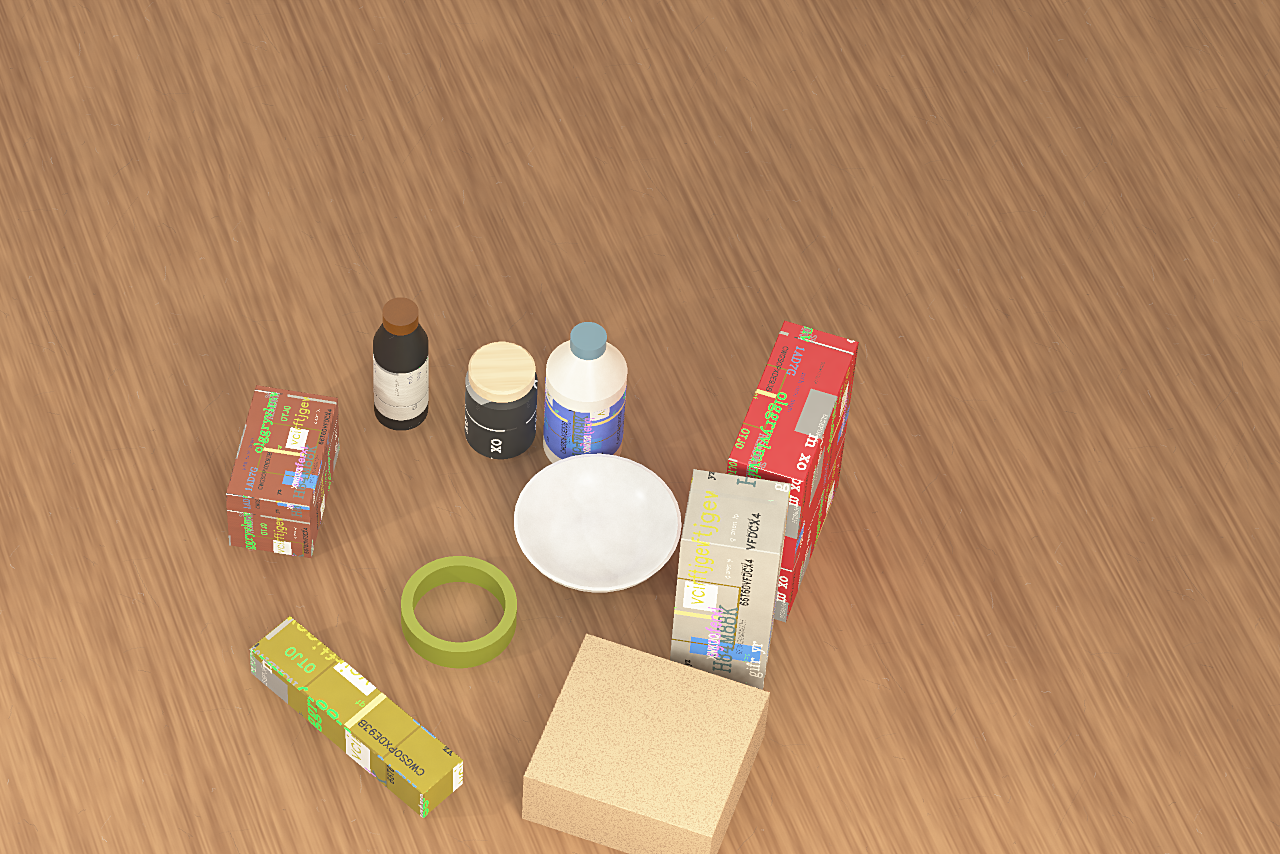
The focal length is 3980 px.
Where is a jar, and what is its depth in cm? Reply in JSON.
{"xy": [501, 400], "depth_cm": 329.8}
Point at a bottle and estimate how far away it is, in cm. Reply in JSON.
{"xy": [400, 367], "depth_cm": 331.0}
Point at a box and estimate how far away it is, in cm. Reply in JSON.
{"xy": [729, 575], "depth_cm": 311.0}
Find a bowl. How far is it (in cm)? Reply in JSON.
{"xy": [597, 522], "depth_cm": 332.8}
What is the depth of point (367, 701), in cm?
317.3
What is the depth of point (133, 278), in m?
3.466
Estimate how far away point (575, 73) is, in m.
3.631
